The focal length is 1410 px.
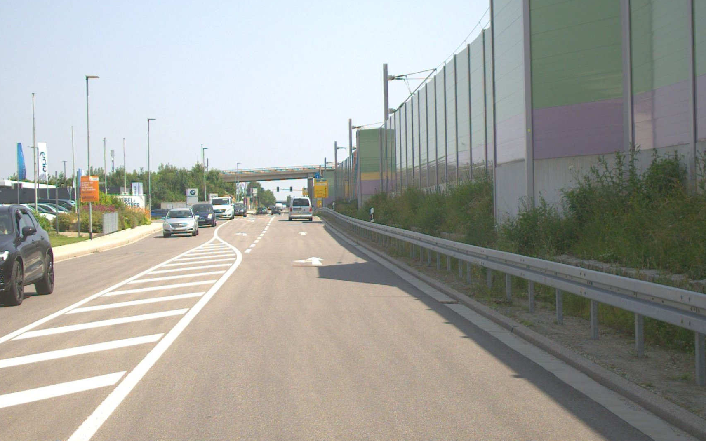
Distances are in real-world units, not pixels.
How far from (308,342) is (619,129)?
12794 millimetres

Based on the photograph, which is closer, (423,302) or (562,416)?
(562,416)

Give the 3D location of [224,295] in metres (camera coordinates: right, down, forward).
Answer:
(-2.10, 1.21, 22.98)

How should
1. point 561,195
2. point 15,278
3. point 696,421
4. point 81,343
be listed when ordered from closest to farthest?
1. point 696,421
2. point 81,343
3. point 15,278
4. point 561,195

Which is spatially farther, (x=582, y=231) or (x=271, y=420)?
(x=582, y=231)

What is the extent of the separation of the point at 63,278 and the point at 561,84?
10476 mm

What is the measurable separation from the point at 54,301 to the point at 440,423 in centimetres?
1410

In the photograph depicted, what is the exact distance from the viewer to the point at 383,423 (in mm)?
9843

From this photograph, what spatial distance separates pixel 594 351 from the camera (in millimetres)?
14093

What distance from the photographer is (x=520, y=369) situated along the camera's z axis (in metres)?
13.0

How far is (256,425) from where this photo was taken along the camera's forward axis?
969 cm

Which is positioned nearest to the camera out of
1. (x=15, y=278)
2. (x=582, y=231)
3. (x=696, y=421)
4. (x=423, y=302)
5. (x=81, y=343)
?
(x=696, y=421)

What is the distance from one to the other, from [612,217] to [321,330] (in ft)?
30.2

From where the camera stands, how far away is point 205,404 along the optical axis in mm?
10757

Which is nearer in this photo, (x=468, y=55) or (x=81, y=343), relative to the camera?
(x=81, y=343)

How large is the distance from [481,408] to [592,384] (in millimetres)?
1870

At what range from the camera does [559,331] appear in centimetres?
1642

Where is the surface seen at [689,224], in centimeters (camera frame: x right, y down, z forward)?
(451, 6, 1901)

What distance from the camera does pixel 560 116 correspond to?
28.3 meters

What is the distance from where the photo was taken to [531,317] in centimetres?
1836

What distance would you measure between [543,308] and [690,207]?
3.72m

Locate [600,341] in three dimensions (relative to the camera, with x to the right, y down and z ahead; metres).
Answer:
(2.66, 1.30, 15.19)

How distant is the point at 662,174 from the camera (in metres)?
23.1
